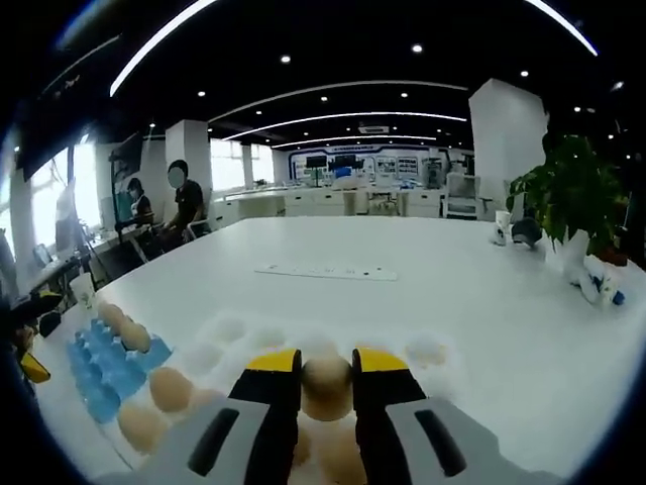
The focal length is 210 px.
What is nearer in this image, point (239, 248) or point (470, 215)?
point (239, 248)

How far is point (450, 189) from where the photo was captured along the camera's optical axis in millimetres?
2448

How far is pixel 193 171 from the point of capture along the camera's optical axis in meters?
3.575

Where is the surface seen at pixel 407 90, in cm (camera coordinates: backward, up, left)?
(-323.3, 329.5, -166.0)

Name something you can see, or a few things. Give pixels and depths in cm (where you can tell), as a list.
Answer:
- small bottle [606, 290]
- long white strip [323, 271]: 43.6 cm
- held egg [327, 384]: 8.7 cm
- white tray [232, 333]: 21.0 cm
- blue egg tray [105, 369]
- potted plant [569, 197]

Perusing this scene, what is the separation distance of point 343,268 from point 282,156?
6.781 meters

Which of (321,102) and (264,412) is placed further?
(321,102)

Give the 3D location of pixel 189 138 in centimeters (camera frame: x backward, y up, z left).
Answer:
(-324.8, 228.4, 280.6)

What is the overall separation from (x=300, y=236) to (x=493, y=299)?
566 millimetres

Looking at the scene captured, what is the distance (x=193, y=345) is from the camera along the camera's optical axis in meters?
0.184

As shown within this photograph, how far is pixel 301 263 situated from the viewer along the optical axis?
48.3 cm

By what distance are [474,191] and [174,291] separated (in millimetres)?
3191

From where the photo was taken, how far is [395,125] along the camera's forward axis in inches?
207.56

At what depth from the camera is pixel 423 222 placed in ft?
2.559

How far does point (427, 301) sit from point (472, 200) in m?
2.750

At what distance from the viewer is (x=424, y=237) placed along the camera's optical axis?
603mm

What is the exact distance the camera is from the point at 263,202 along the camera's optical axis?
11.799 ft

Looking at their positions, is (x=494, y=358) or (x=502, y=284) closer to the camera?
(x=494, y=358)
